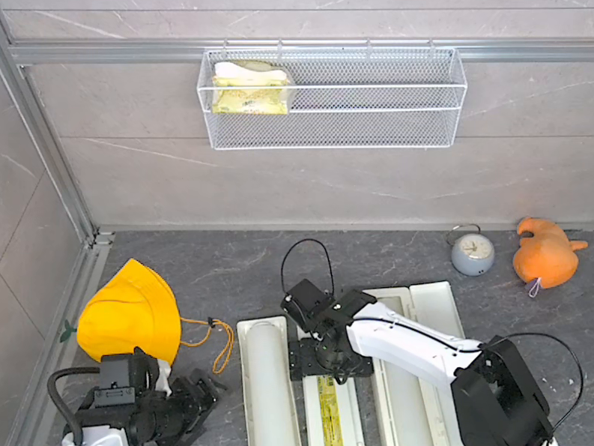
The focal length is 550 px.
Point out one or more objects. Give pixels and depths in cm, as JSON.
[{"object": "small grey alarm clock", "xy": [472, 252], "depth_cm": 113.2}, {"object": "orange plush toy", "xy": [547, 256], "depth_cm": 107.7}]
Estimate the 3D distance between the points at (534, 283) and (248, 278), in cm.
57.7
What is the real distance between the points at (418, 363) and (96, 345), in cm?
65.6
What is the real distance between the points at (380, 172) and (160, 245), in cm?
50.6
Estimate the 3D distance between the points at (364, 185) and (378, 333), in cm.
55.7
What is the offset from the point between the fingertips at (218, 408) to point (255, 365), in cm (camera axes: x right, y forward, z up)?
5.1, 7.1, 5.7
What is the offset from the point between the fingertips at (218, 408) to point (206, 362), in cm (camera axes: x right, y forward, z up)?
-4.9, 14.0, 5.1
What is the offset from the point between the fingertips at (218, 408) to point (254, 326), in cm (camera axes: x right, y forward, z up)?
4.3, 12.1, 12.0
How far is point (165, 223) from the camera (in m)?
1.264
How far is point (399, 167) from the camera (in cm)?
115.5
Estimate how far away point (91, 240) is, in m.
1.245
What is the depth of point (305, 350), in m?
0.910
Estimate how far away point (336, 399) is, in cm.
93.2
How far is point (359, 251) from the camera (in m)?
1.195
